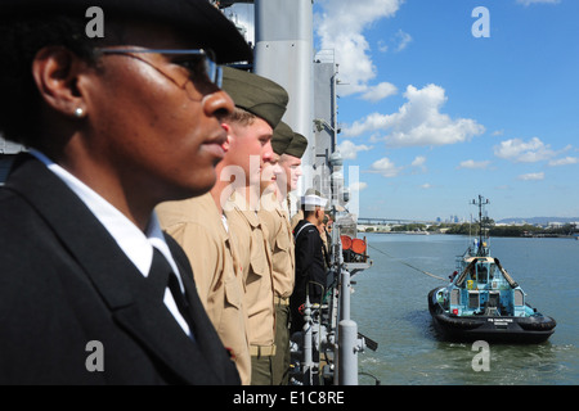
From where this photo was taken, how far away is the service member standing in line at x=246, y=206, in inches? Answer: 85.2 in
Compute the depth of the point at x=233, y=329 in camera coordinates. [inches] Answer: 62.1 in
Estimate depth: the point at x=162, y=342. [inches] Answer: 42.8 in
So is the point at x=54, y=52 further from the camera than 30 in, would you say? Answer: Yes
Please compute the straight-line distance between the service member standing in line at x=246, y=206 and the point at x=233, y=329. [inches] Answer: 25.8 in
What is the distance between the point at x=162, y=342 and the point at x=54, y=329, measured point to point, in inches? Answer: 6.6 in
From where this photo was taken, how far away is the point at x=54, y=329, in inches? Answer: 40.3 in
